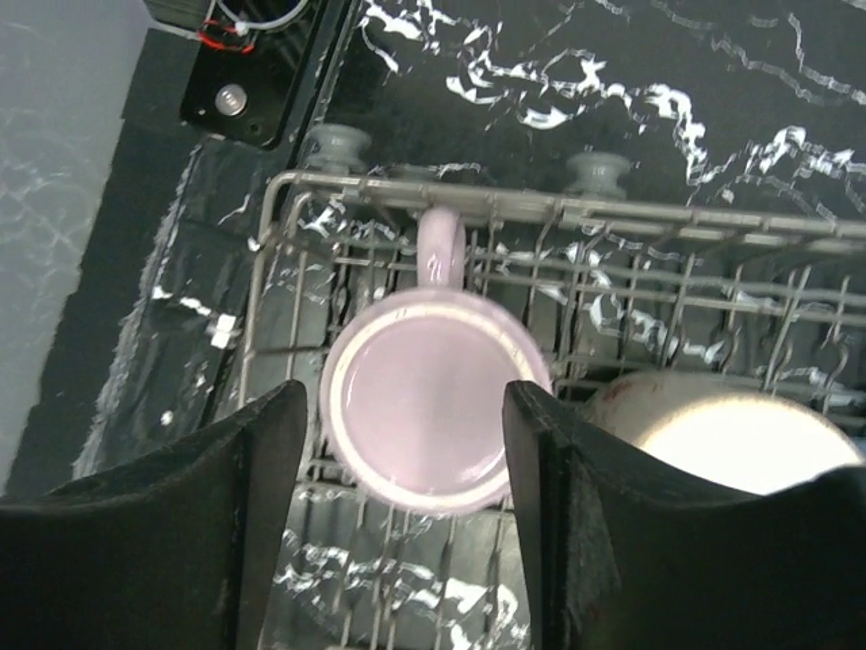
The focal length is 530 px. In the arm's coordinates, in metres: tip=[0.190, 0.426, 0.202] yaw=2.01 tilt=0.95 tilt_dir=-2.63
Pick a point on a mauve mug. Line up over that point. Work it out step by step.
Mauve mug: at (420, 369)
Where the gripper would land: (429, 381)
Error right in the image ≈ -0.004 m
Error up in the image ≈ 0.006 m
Image right, in the arm's axes = (cos(yaw), sin(yaw)) = (cos(2.01), sin(2.01)) = (-0.425, 0.905)
Image up, in the arm's axes = (-sin(yaw), cos(yaw)) = (-0.905, -0.425)
Move = error right × image right + error up × image up = -0.004 × (-0.425, 0.905) + 0.006 × (-0.905, -0.425) = (-0.004, -0.006) m
Target = tip + move = (0.190, 0.426) + (-0.004, -0.006) = (0.186, 0.420) m
Length of the move = √((-0.004)² + (-0.006)²) = 0.007 m
Lined up before the move (within 0.02 m)? 0.007 < 0.02, so yes
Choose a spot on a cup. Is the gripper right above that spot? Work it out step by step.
Cup: at (750, 440)
Where the gripper would land: (429, 381)
Error right in the image ≈ 0.120 m
Error up in the image ≈ -0.021 m
Image right, in the arm's axes = (cos(yaw), sin(yaw)) = (cos(2.01), sin(2.01)) = (-0.425, 0.905)
Image up, in the arm's axes = (-sin(yaw), cos(yaw)) = (-0.905, -0.425)
Move = error right × image right + error up × image up = 0.120 × (-0.425, 0.905) + (-0.021) × (-0.905, -0.425) = (-0.032, 0.118) m
Target = tip + move = (0.190, 0.426) + (-0.032, 0.118) = (0.158, 0.544) m
Length of the move = √((-0.032)² + 0.118²) = 0.122 m
Lined up (within 0.02 m)? 0.122 ≥ 0.02, so no
